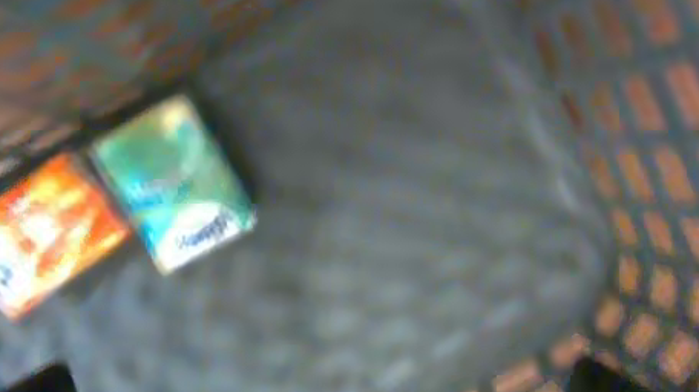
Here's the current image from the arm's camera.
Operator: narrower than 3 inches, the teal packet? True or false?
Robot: True
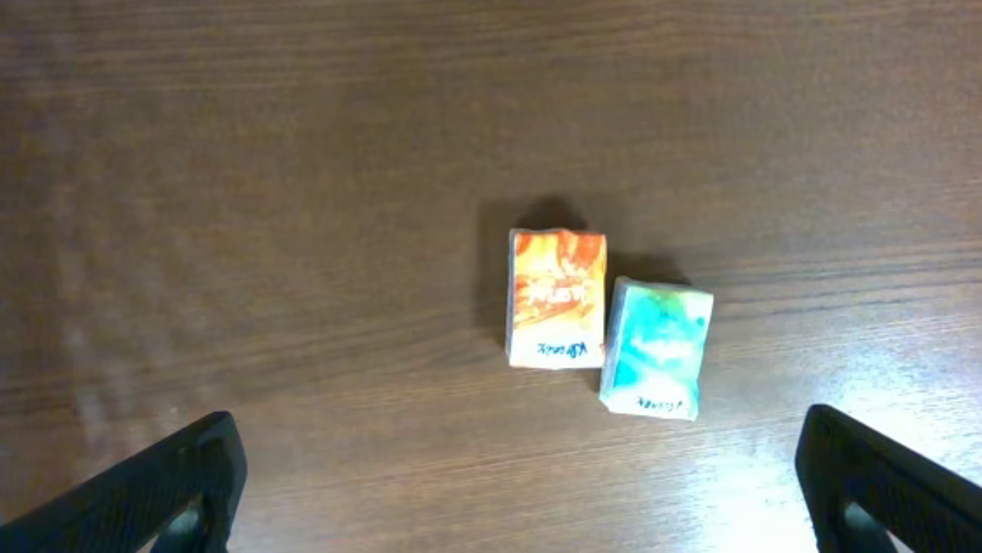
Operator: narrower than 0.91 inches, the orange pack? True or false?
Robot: False
